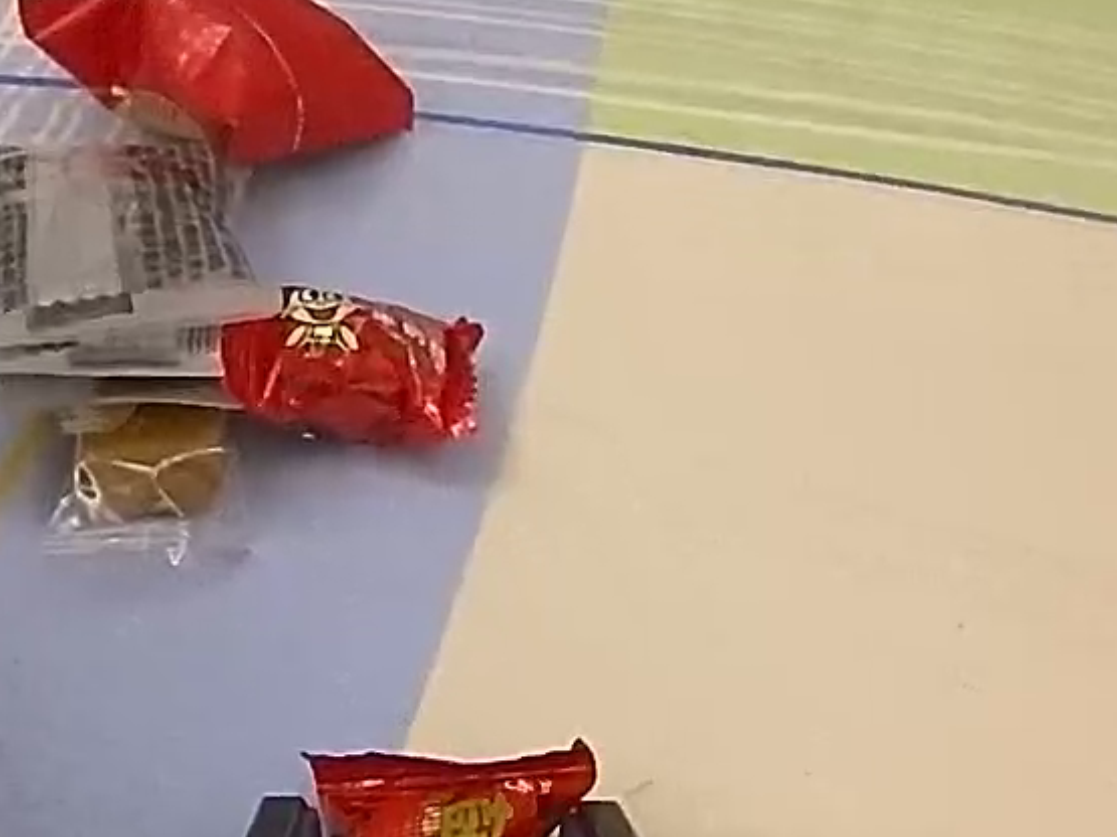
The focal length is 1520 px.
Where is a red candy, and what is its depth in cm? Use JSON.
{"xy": [335, 363], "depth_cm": 21.2}
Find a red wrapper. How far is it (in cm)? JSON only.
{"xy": [222, 53], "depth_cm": 25.9}
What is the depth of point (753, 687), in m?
0.193
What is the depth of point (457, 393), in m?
0.218
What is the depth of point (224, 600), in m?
0.205
